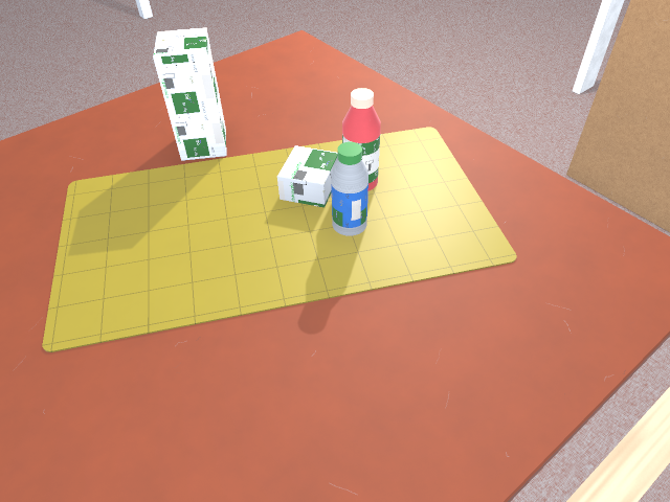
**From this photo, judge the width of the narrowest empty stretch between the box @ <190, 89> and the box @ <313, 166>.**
roughly 0.12 m

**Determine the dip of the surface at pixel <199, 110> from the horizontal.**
roughly 90°

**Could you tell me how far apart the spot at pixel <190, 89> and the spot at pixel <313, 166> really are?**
roughly 0.21 m

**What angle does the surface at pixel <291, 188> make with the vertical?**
roughly 0°

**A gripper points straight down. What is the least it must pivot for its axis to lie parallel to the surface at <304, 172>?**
roughly 90°

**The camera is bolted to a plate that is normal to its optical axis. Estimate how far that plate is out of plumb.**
roughly 47°

